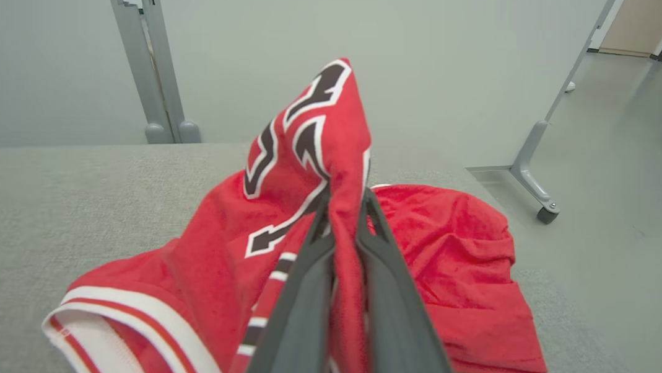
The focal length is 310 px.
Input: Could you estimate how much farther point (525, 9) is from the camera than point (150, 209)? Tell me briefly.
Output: About 34.8 cm further away.
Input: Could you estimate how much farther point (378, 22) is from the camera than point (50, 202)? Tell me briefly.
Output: About 33.5 cm further away.
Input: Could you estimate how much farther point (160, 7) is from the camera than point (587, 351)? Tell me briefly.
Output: About 30.9 cm further away.
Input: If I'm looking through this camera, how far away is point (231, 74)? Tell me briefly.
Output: Its depth is about 62.7 cm.
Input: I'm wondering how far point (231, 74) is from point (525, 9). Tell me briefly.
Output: Close to 64.6 cm.
